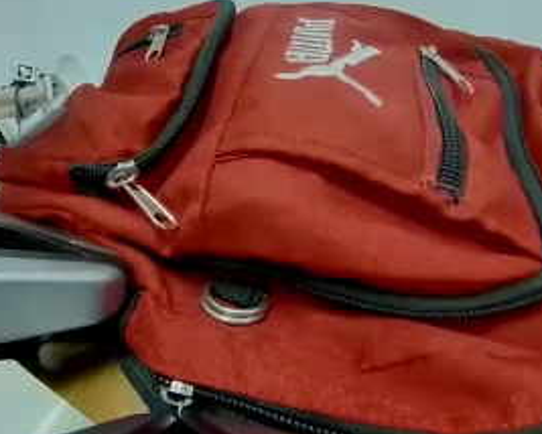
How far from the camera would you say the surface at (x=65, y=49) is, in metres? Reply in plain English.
Roughly 1.062 m.
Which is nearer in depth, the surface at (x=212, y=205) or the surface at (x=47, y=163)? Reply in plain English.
The nearer one is the surface at (x=212, y=205).
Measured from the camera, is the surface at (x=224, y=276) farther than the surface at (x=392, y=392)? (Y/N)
Y
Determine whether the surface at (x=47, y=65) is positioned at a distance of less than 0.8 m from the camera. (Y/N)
N
